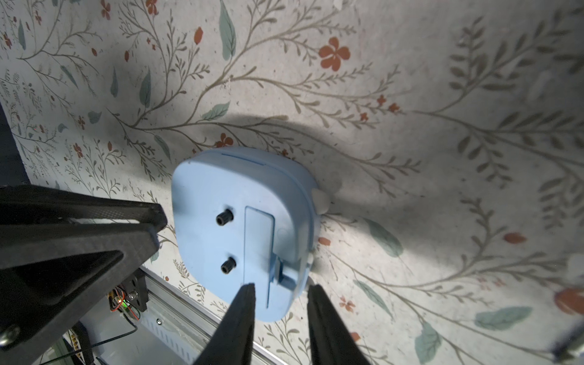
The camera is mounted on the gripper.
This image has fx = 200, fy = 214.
Input: Horizontally speaking, is the rectangular battery cover seen at (257, 233) right of the tool tip?
A: No
B: Yes
Output: A
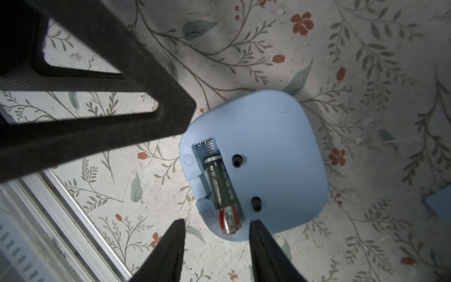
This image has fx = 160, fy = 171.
Input: Horizontally speaking, is the pale-blue alarm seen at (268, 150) right of the tool tip?
A: Yes
B: No
Output: A
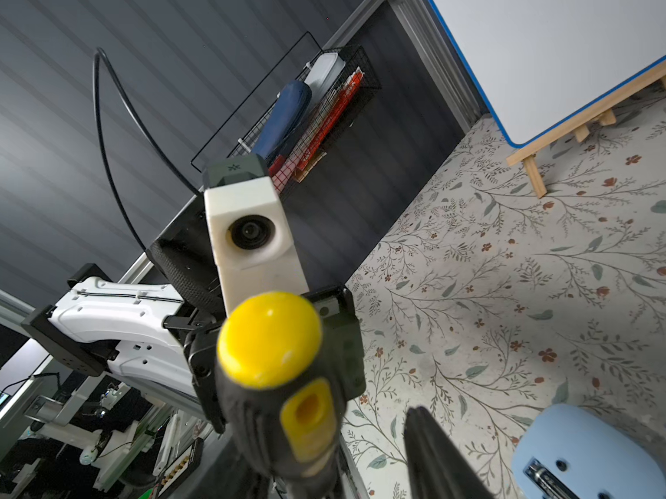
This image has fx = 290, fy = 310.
Input: Horizontally speaking, is the alarm right of the tool tip?
A: No
B: Yes
Output: B
